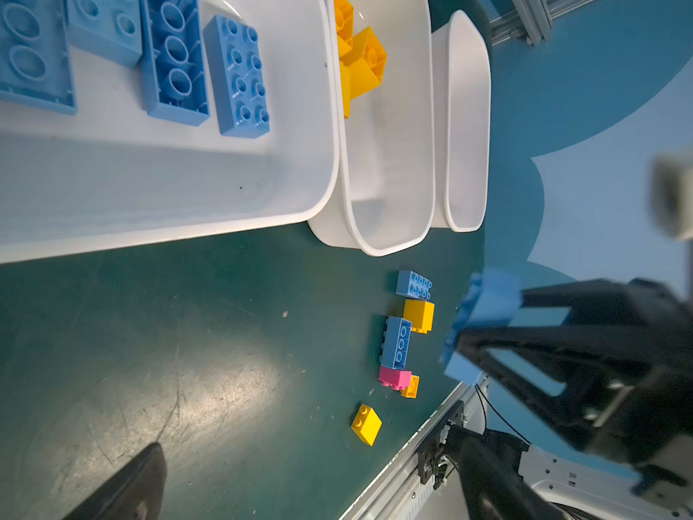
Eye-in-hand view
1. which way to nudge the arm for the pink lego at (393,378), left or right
Right.
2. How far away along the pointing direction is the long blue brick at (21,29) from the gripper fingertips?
10.7 cm.
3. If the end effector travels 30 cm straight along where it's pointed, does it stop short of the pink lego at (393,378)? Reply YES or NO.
NO.
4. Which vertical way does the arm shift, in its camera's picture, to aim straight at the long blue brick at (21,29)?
Up.
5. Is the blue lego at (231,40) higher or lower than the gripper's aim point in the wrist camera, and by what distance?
13.4 cm up.
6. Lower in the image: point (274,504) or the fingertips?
Point (274,504).
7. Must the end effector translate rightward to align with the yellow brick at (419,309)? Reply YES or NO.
YES.
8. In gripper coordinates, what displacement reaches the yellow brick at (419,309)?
16.0 cm right / 13.7 cm down / 29.6 cm forward.
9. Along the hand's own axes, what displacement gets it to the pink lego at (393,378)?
11.2 cm right / 19.4 cm down / 22.9 cm forward.
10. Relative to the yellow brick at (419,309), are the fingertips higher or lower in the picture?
Lower.
